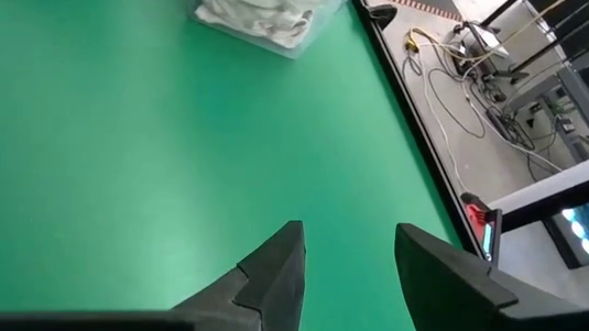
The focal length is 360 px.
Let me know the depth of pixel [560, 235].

90.1 inches.

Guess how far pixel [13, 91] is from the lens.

11.9 inches.

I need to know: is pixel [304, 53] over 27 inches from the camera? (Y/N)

N.

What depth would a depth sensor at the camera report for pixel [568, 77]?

96.6 inches.

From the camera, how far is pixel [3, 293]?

9.4 inches.

